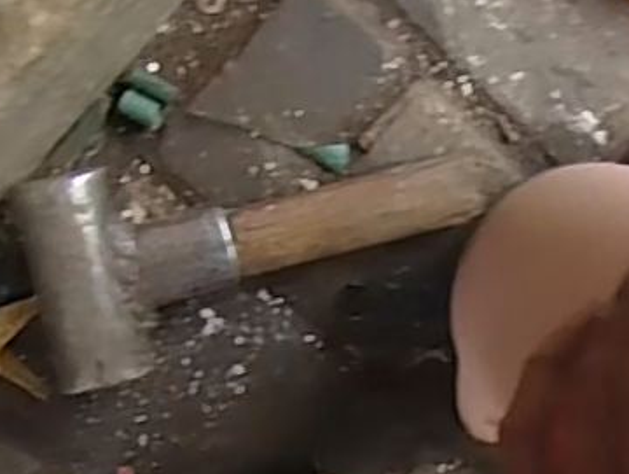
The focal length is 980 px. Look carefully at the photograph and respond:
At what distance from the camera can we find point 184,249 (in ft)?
1.355

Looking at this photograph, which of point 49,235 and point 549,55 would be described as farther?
point 549,55

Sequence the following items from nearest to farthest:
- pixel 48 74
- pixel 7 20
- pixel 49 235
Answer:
pixel 7 20, pixel 48 74, pixel 49 235

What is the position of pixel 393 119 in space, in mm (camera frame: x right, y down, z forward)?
(36, -54, 449)

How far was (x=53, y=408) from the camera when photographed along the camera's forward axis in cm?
44.7

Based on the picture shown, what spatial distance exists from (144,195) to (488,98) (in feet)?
0.541

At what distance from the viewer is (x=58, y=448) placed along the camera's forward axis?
0.451m

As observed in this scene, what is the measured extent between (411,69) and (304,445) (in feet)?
0.595

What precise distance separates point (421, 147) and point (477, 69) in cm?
4.5

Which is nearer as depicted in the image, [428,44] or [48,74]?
[48,74]

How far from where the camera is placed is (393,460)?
469mm

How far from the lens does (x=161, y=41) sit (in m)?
0.437

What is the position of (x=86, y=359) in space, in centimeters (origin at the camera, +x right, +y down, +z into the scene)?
(-9.3, 5.0, 40.6)

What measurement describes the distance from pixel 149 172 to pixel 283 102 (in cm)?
6.8

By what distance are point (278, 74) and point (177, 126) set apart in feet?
0.169

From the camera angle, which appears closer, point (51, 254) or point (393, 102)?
point (51, 254)

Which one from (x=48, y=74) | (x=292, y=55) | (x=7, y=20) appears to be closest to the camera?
(x=7, y=20)

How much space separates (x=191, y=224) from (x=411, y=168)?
104 millimetres

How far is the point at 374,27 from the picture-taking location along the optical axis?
44.5 cm

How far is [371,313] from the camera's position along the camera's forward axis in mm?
456

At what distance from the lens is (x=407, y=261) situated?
454 mm

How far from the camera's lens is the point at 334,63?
445 mm

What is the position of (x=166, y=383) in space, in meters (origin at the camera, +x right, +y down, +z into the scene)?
(-0.067, 0.067, 0.451)
